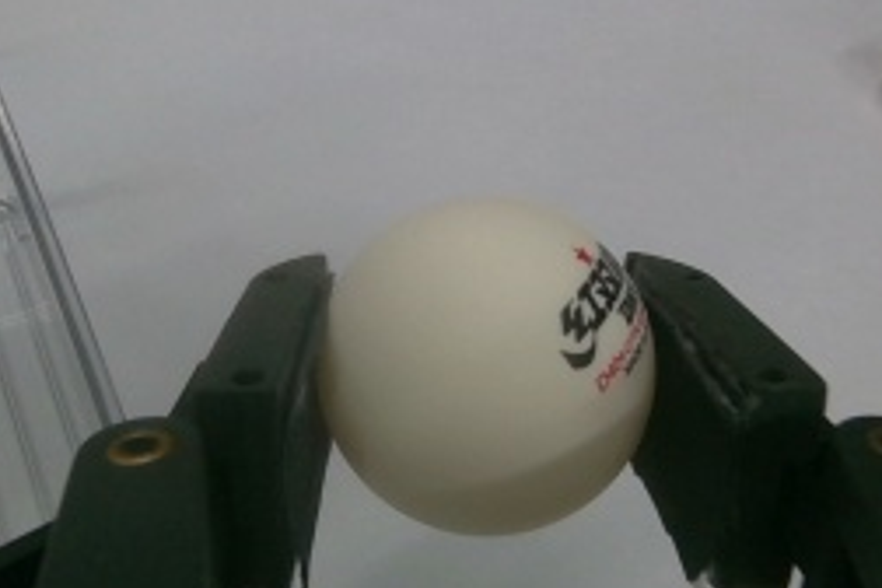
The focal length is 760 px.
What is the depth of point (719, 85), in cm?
30.4
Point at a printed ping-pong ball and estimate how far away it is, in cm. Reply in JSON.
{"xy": [488, 358], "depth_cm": 6.2}
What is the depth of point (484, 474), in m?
0.07
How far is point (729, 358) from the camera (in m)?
0.07
